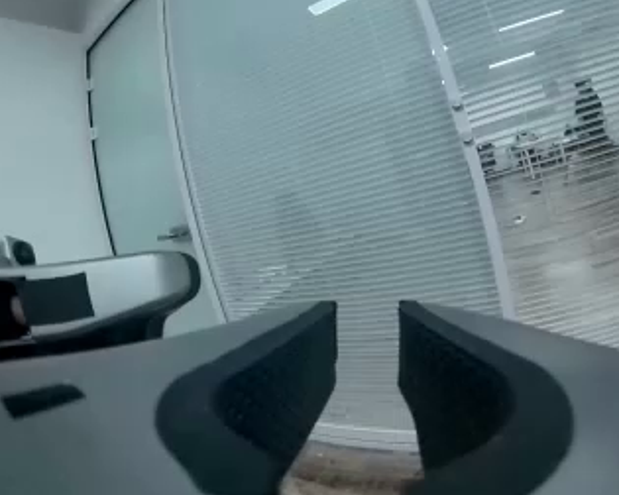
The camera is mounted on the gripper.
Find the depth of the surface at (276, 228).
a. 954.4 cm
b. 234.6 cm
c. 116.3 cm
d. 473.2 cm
c. 116.3 cm
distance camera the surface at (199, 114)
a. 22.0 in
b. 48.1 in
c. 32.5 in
b. 48.1 in
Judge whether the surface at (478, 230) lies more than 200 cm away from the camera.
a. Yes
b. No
b. No
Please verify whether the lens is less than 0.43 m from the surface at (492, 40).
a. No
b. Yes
a. No
